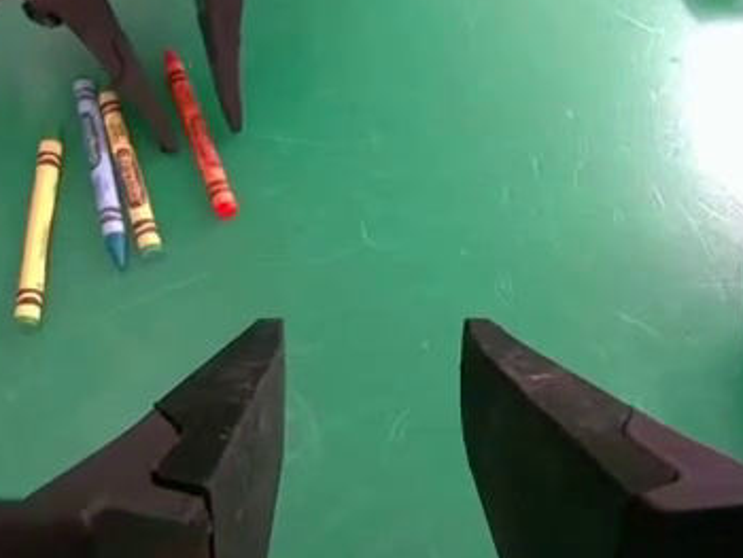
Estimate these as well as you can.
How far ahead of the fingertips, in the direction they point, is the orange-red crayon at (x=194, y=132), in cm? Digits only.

19.7

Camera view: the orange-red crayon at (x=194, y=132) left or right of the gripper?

left

